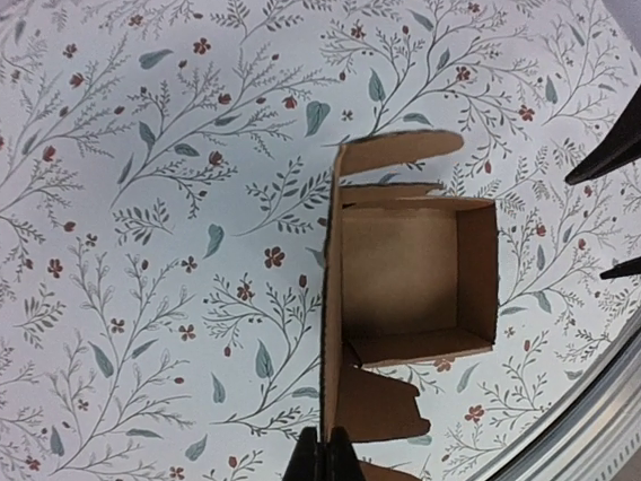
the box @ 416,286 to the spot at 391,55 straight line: 8.1 inches
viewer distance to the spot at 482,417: 12.1 inches
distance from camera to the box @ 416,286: 11.7 inches
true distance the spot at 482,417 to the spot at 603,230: 9.0 inches
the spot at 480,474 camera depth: 11.9 inches
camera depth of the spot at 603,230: 13.0 inches
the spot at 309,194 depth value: 12.0 inches
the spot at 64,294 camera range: 11.1 inches
